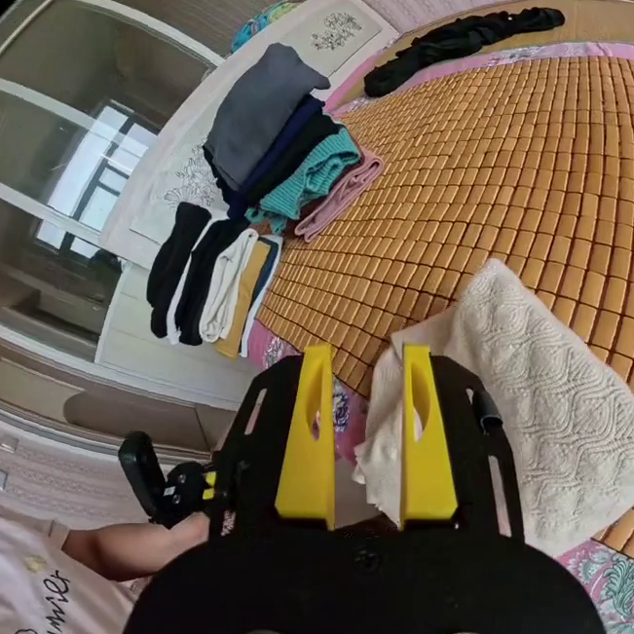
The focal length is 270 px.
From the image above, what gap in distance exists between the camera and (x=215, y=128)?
1.773ft

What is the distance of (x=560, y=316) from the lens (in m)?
0.187

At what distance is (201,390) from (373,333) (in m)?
1.259

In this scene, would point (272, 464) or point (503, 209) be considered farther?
point (503, 209)

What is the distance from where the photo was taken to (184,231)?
598mm

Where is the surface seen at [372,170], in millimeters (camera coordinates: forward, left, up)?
(507, -101, 298)

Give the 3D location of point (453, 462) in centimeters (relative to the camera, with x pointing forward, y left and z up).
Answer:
(6.0, -3.5, -3.9)

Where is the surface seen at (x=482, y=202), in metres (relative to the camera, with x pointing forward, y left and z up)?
(0.304, -0.213, 0.160)

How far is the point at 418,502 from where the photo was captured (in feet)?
0.173

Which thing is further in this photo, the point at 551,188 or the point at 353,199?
the point at 353,199

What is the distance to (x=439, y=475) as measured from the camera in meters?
0.057

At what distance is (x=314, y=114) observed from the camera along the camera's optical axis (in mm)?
456

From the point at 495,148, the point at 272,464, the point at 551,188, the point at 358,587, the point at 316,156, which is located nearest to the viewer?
the point at 358,587

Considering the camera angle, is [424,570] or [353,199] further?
[353,199]

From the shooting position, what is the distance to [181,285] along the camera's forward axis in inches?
23.08

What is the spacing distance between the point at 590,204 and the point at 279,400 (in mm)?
360

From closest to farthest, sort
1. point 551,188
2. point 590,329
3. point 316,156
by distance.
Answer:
1. point 590,329
2. point 551,188
3. point 316,156

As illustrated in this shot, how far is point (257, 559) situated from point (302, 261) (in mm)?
570

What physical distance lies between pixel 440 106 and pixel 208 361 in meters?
1.388

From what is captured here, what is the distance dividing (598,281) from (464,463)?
0.846 feet

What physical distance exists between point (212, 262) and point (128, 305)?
75.8 cm

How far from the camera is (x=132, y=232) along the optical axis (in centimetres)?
91.3

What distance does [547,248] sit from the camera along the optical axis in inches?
8.55
